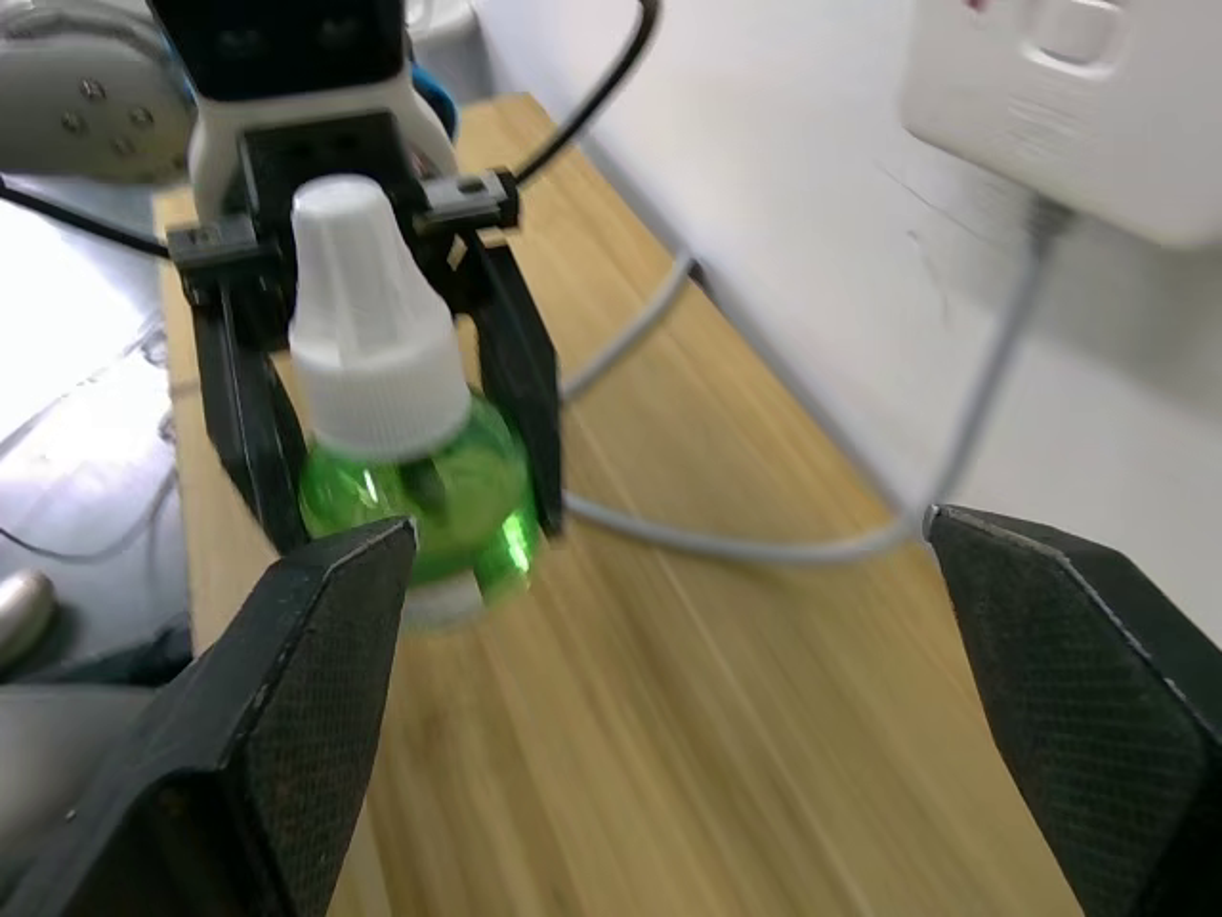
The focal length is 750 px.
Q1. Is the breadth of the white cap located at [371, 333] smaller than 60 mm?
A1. Yes.

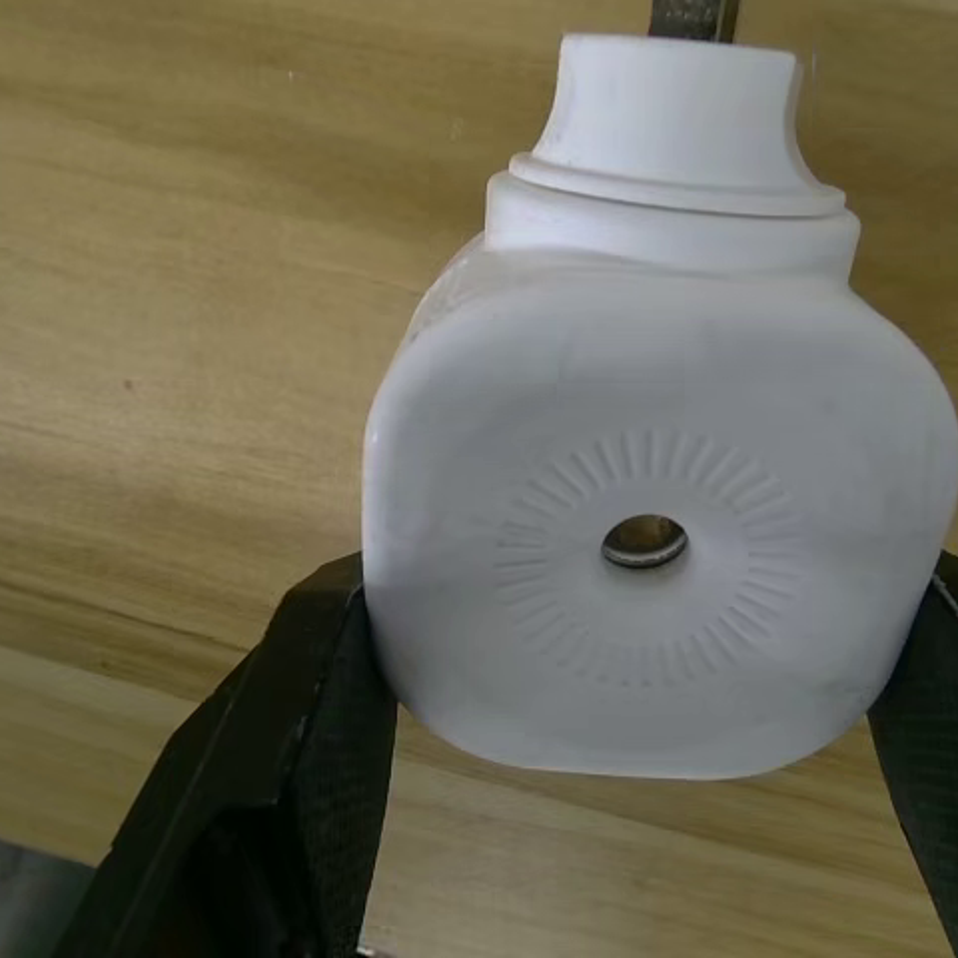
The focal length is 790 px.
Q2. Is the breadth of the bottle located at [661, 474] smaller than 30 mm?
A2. No.

